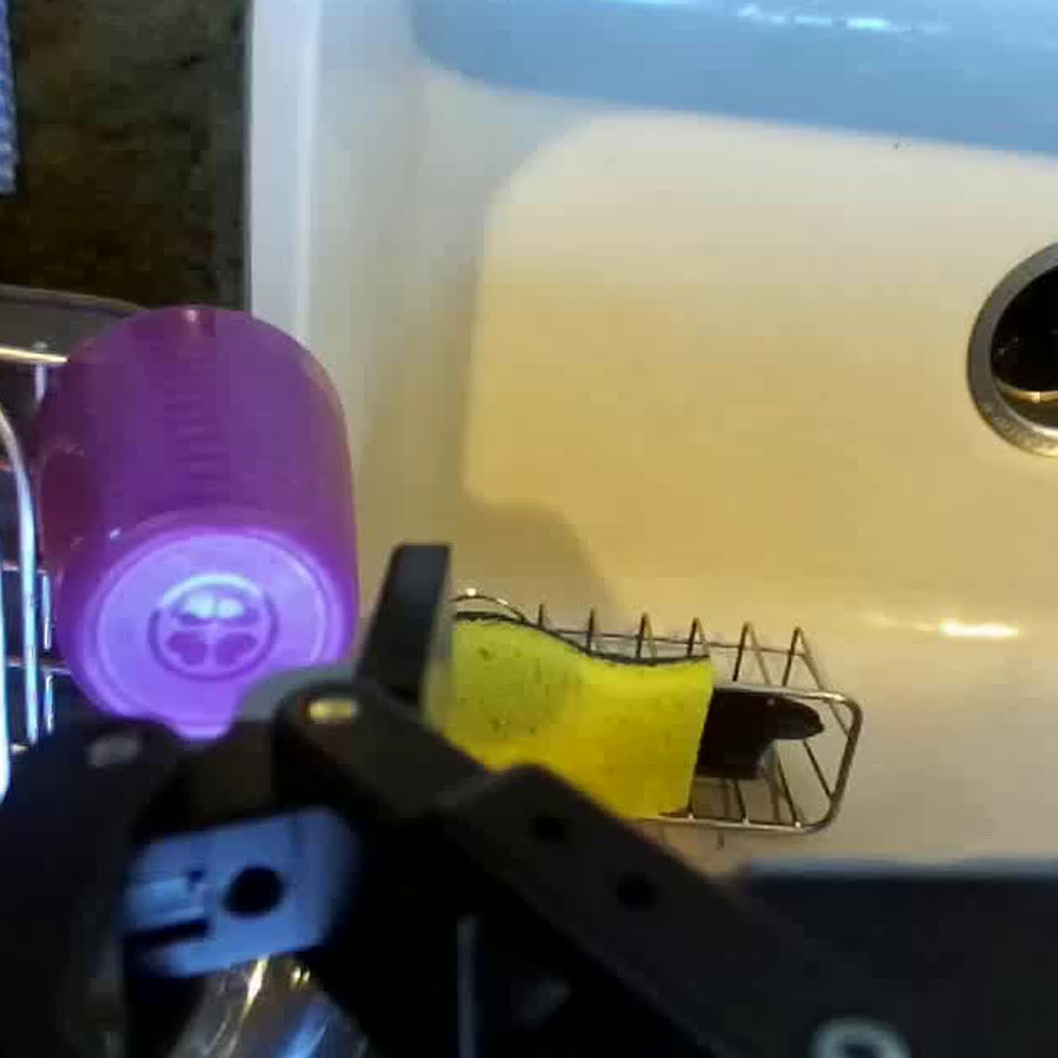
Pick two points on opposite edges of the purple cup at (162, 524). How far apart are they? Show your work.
Physical size ≈ 6.4 cm
Edges: (40, 538), (352, 504)
Apparent size = sqrt((352 - 40)^2 + (538 - 504)^2) = 314 px
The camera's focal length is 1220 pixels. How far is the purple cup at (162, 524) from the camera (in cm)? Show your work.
Depth = focal length * physical size / apparent size = 1220 * 6.4 / 314 = 24.9 cm
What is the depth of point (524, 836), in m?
0.09
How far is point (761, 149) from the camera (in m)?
0.56
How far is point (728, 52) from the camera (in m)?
0.53
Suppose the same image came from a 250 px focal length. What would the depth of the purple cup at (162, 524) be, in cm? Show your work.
Depth = focal length * physical size / apparent size = 250 * 6.4 / 314 = 5.1 cm
